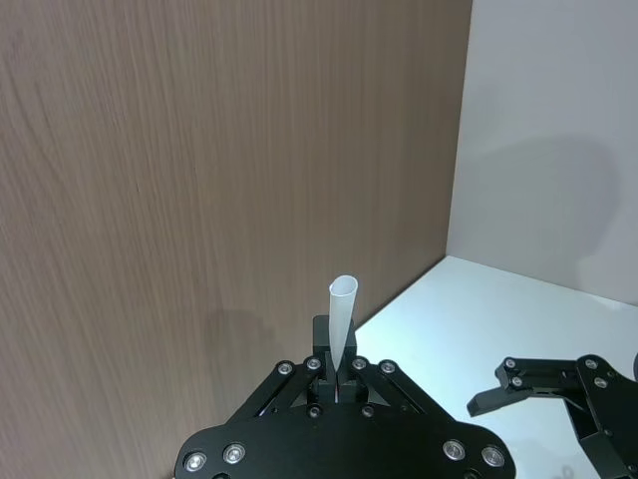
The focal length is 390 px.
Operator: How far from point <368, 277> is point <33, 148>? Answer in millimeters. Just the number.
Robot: 457
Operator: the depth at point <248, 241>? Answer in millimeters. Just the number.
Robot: 387
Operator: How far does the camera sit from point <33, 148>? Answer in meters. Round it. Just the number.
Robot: 0.23
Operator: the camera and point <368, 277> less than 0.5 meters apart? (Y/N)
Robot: N
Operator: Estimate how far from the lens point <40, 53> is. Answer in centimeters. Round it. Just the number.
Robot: 22
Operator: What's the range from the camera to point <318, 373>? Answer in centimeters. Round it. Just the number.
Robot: 16
